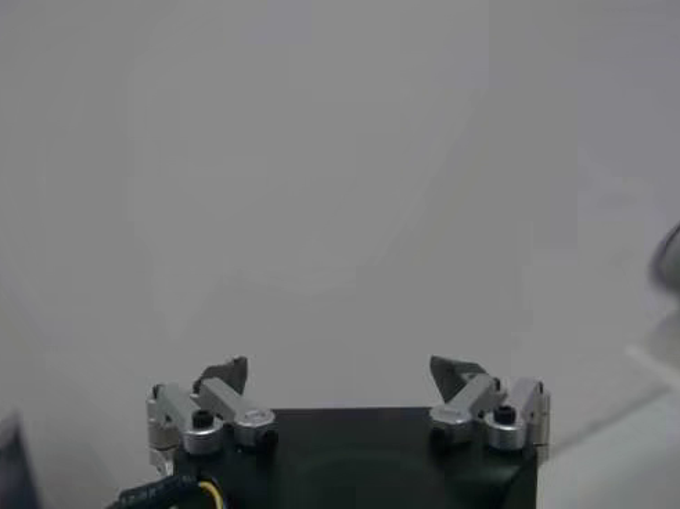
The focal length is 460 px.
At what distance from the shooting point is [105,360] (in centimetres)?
70.2

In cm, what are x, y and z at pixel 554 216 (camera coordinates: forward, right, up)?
(58.0, 26.6, 4.7)

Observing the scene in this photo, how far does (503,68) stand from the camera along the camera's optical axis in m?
0.582

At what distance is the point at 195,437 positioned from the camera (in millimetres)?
147

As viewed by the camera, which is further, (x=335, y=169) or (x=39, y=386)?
(x=39, y=386)

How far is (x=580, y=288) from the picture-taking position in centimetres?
57.8

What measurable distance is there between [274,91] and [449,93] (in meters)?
0.236

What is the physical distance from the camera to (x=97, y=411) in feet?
2.323

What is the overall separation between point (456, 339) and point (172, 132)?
0.499m

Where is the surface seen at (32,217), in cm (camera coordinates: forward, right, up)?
(71.0, -50.2, 6.0)

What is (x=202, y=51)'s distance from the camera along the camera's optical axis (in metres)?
0.647

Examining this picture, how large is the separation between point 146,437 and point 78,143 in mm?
474

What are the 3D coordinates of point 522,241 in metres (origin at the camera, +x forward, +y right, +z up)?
(0.588, 0.230, 0.016)

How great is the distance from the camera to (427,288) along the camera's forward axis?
61.0 centimetres

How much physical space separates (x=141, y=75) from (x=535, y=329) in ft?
2.156

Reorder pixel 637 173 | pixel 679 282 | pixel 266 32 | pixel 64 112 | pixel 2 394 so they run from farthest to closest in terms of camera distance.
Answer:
1. pixel 2 394
2. pixel 64 112
3. pixel 266 32
4. pixel 637 173
5. pixel 679 282

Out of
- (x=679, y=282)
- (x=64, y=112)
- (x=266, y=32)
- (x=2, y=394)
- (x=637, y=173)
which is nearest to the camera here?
(x=679, y=282)

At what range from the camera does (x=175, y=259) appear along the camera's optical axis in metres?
0.673

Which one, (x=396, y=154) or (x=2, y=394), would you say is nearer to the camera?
(x=396, y=154)

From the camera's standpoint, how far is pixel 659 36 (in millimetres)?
552

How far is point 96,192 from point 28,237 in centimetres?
14.9

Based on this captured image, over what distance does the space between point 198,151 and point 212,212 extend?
0.299ft

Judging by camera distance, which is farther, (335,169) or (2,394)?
(2,394)
